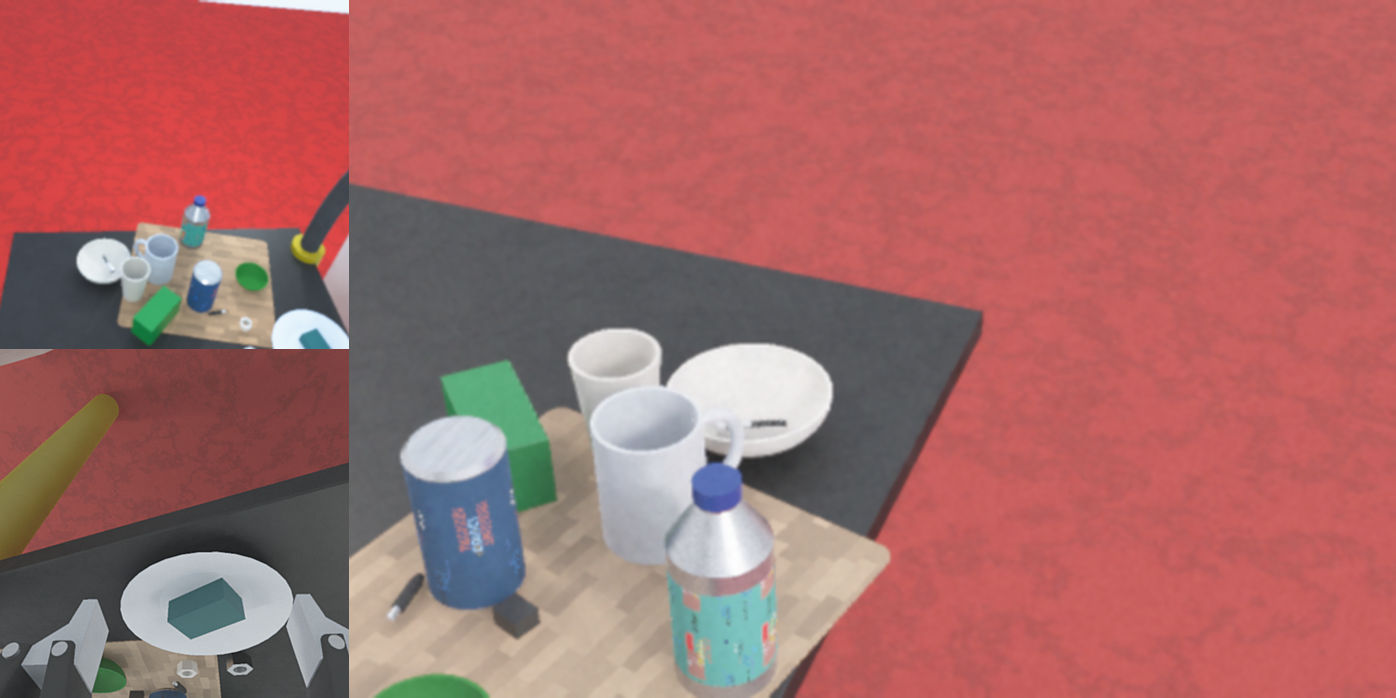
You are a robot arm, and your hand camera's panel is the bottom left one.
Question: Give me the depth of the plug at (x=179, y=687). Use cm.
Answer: 44.2 cm

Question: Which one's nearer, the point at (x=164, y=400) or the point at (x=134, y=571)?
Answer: The point at (x=134, y=571)

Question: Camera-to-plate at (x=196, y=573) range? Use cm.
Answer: 27.9 cm

